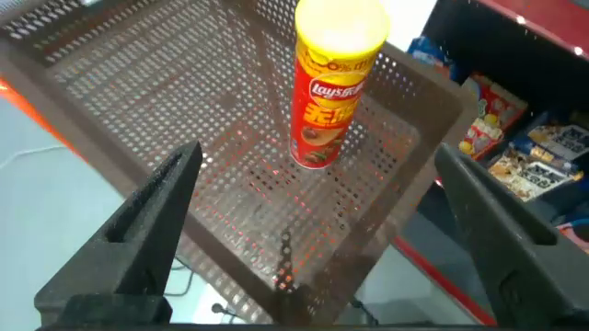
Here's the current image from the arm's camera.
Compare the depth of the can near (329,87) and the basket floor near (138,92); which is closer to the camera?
the can
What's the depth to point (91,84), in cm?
44 cm
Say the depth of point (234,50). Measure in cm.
48 cm
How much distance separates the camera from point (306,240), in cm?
37 cm
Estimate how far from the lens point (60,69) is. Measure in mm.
448 mm
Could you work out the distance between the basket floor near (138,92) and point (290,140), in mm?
232 mm
